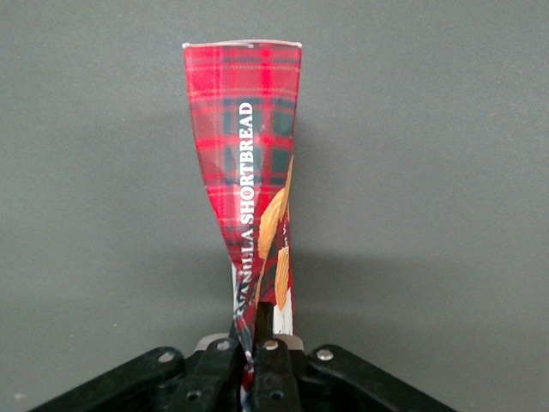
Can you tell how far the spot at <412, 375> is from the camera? Around 247 millimetres.
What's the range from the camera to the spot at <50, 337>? Looks like 231 millimetres.
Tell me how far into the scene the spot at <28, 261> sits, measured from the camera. It's 225 millimetres away.
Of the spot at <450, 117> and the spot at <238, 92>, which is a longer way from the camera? That would be the spot at <450, 117>.
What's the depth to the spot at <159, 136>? That's 219 millimetres.
